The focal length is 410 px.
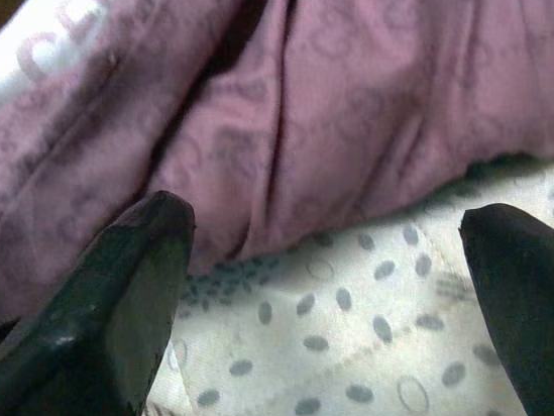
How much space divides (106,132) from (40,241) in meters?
0.033

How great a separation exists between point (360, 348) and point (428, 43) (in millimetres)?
90

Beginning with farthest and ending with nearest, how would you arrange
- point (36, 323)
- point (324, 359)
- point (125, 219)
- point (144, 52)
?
point (324, 359), point (144, 52), point (125, 219), point (36, 323)

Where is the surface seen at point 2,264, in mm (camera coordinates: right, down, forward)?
(-70, 14, 108)

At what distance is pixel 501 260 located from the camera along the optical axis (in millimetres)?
82

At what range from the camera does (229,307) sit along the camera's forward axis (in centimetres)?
14.5

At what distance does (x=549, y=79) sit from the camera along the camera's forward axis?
0.117m

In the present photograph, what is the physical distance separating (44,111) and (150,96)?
0.086 ft

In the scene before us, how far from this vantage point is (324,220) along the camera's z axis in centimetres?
12.3

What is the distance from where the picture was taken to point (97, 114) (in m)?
0.105

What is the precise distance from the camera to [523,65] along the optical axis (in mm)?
115

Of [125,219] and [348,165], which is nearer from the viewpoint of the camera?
[125,219]

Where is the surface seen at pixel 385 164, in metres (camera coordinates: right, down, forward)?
(0.032, -0.013, 0.118)

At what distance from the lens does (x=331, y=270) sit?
0.141 m

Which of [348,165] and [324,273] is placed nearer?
[348,165]

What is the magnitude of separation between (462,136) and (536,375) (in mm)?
70

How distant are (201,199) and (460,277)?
0.273 ft

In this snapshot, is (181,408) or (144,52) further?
(181,408)

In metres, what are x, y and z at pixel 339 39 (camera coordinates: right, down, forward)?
(0.017, -0.045, 0.108)

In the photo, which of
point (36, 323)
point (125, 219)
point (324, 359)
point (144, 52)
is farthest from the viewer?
point (324, 359)

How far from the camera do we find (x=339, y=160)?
112mm

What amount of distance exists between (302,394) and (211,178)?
0.070m

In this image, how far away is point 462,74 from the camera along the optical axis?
0.369 ft
